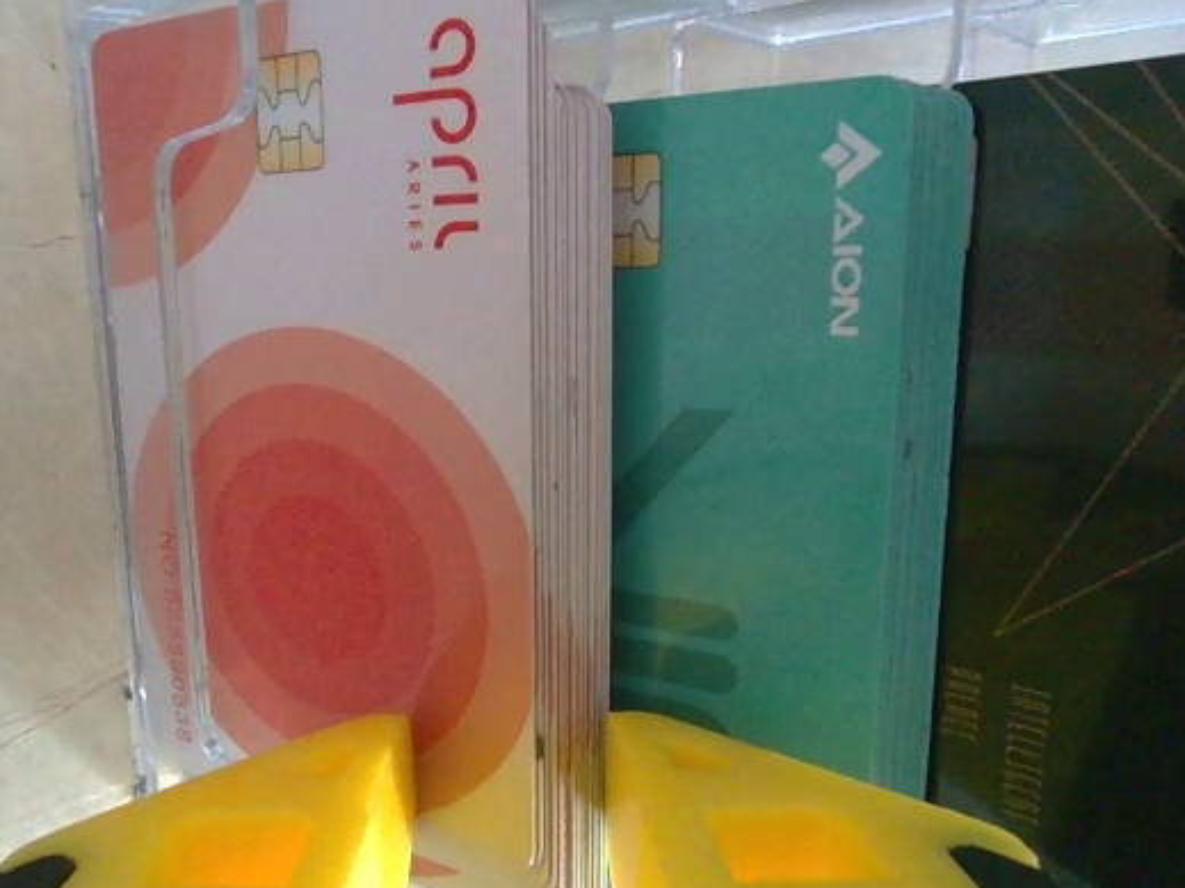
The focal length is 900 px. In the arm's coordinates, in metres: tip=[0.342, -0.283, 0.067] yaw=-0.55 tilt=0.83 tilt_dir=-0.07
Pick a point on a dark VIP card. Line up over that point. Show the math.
Dark VIP card: pixel (1092, 594)
Spot straight below the gripper: (506, 759)
Gap right in the image ≈ 0.041 m
Gap up in the image ≈ 0.017 m
Image right, in the arm's axes = (cos(yaw), sin(yaw)) = (cos(-0.55), sin(-0.55)) = (0.853, -0.523)
Image up, in the arm's axes = (-sin(yaw), cos(yaw)) = (0.523, 0.853)
Move = gap right × image right + gap up × image up = 0.041 × (0.853, -0.523) + 0.017 × (0.523, 0.853) = (0.044, -0.007) m
New position = tip + move = (0.342, -0.283) + (0.044, -0.007) = (0.386, -0.290) m
Distance to move = √(0.044² + (-0.007)²) = 0.045 m
Lined up already (within 0.02 m)? 0.045 ≥ 0.02, so no
